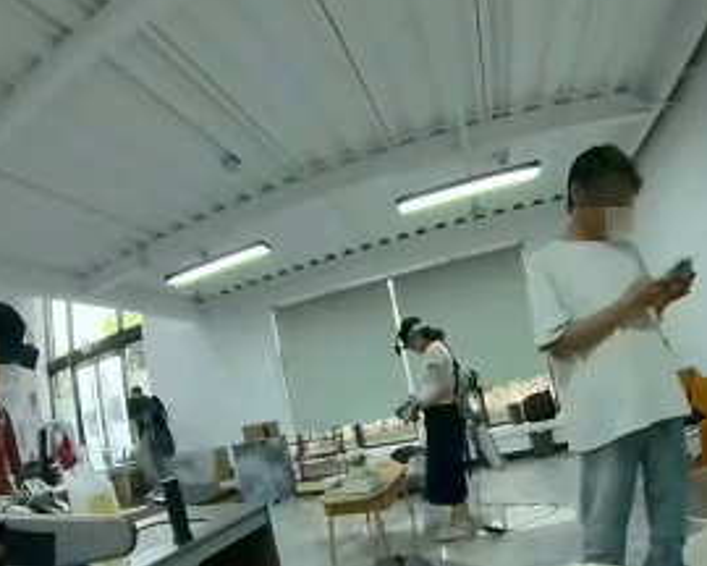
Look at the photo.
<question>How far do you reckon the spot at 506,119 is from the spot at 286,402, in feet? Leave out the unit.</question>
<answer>12</answer>
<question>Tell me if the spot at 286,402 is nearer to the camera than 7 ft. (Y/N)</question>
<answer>N.</answer>
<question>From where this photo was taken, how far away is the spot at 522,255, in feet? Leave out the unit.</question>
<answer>14</answer>
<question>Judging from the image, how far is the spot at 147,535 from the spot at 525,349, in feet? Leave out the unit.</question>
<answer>13</answer>
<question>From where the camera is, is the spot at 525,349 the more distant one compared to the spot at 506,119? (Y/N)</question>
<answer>Y.</answer>
